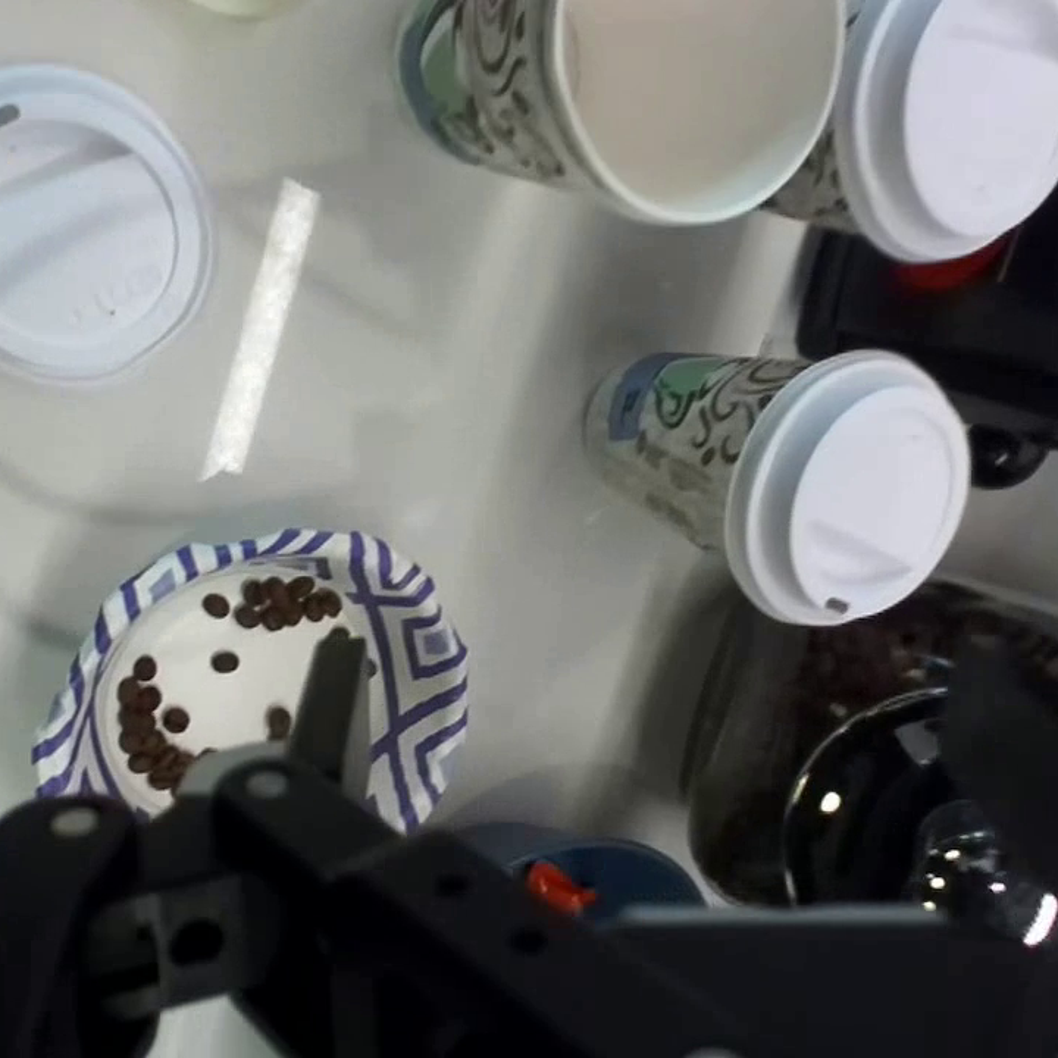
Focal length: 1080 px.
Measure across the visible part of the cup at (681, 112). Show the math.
True span ≈ 12.9 cm
Edge pixels: (410, 112), (829, 112)
Span in pixels = 829 - 410 = 419 px
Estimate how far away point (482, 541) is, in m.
0.430
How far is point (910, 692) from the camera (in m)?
0.394
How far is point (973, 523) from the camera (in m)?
0.551
